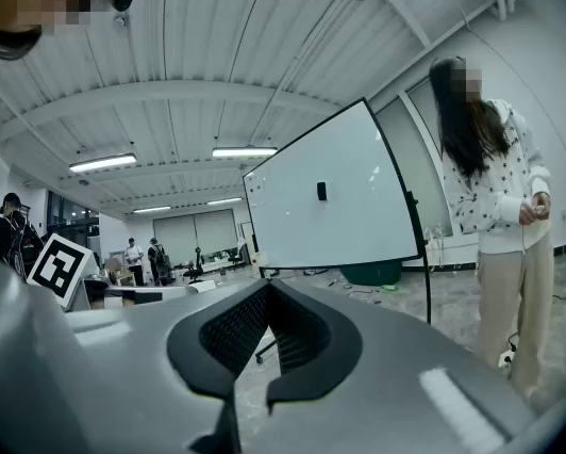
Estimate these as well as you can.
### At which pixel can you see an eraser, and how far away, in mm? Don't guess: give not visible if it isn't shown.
[321, 190], 842 mm

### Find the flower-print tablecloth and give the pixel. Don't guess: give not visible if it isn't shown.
not visible

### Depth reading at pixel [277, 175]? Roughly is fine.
1040 mm

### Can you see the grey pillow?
nope

